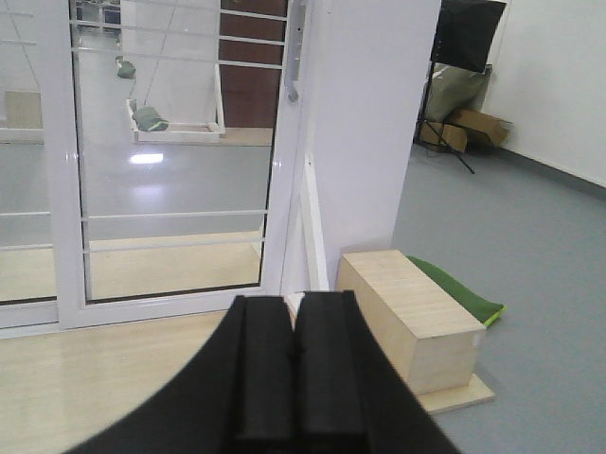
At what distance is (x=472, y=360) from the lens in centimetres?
138.4

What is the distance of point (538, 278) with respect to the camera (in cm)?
216.1

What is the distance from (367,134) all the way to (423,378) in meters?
0.783

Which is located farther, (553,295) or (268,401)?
(553,295)

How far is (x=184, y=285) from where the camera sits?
1.573 m

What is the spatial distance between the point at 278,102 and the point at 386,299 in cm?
68.8

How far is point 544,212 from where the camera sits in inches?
118.06

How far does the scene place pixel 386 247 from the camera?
1.788 m

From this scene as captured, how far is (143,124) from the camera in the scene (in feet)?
4.356

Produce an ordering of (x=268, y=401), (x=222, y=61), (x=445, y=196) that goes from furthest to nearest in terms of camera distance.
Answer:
(x=445, y=196) > (x=222, y=61) > (x=268, y=401)

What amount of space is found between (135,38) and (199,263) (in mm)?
718

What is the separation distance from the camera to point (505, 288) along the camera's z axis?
6.703 feet

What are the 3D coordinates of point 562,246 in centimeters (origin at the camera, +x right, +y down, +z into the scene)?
(143.6, 21.6, 252.1)

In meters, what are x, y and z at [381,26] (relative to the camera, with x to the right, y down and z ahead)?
(0.273, -0.558, 1.466)

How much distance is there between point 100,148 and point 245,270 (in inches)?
24.83

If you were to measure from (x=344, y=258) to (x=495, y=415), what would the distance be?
0.659 m

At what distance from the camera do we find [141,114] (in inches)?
51.84

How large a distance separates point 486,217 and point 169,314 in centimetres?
203.4

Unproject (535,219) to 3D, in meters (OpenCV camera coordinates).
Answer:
(1.461, 0.085, 2.853)

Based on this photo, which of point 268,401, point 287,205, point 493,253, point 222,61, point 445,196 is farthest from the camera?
point 445,196

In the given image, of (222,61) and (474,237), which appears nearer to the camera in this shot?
(222,61)

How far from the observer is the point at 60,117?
1227mm

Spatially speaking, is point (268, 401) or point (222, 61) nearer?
point (268, 401)
